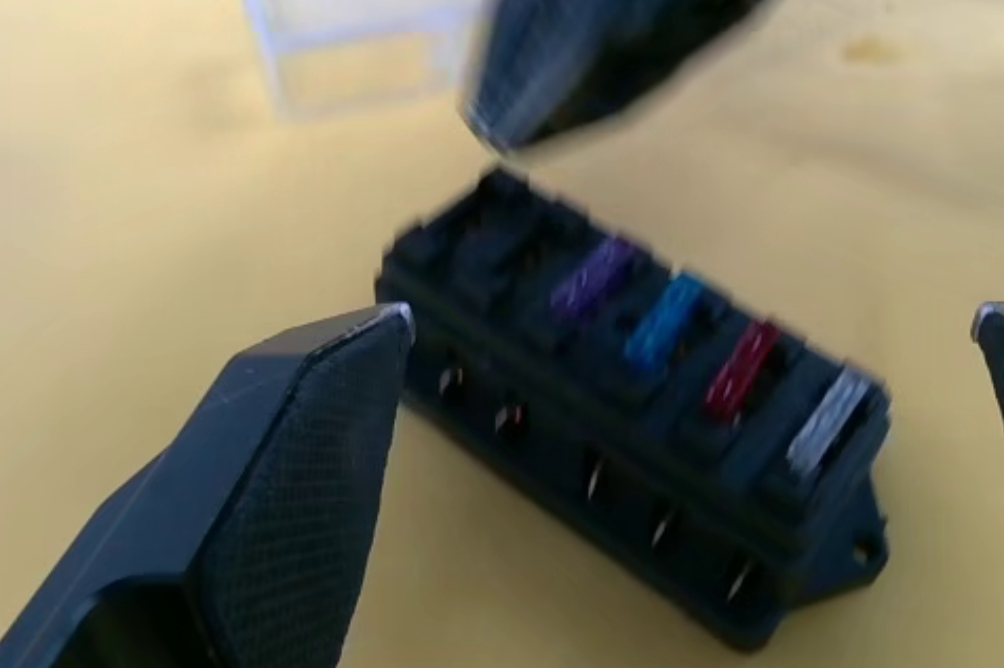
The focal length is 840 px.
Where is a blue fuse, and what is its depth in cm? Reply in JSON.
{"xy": [650, 346], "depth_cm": 13.6}
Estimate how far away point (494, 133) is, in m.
0.12
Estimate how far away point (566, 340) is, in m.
0.14
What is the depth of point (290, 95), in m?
0.23
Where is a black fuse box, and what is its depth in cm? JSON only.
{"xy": [680, 426], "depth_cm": 12.8}
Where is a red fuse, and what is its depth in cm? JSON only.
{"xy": [726, 395], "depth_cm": 13.1}
